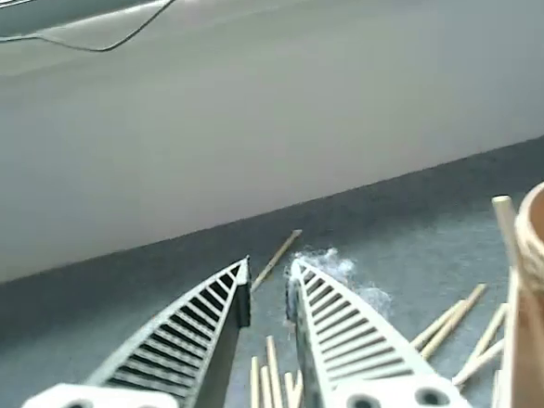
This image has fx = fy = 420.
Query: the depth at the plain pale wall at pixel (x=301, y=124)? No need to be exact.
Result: 47 centimeters
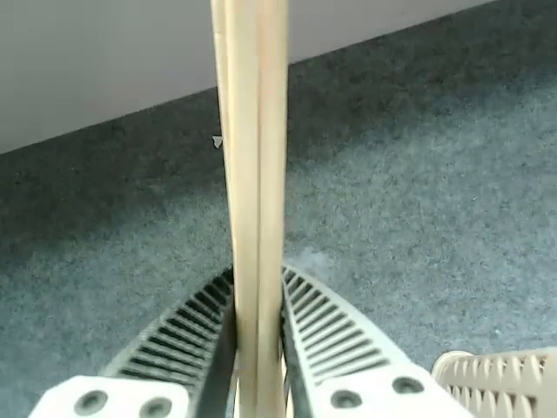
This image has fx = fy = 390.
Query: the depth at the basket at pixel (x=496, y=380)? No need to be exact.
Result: 19 centimeters
